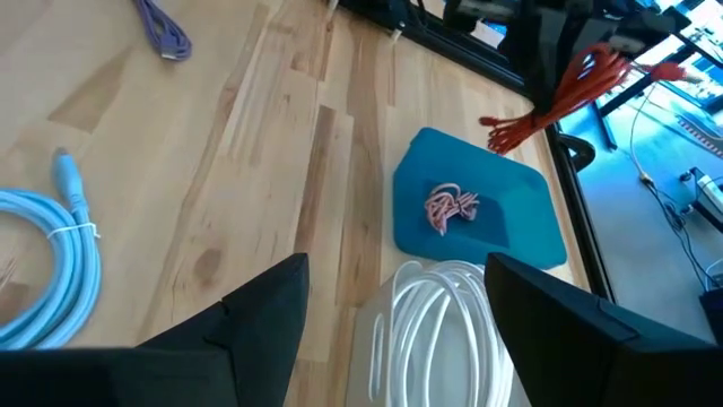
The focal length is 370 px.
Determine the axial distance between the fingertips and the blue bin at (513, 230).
About 32.0 centimeters

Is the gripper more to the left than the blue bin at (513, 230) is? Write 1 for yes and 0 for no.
1

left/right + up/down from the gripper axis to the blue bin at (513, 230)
16.9 centimeters right and 13.4 centimeters down

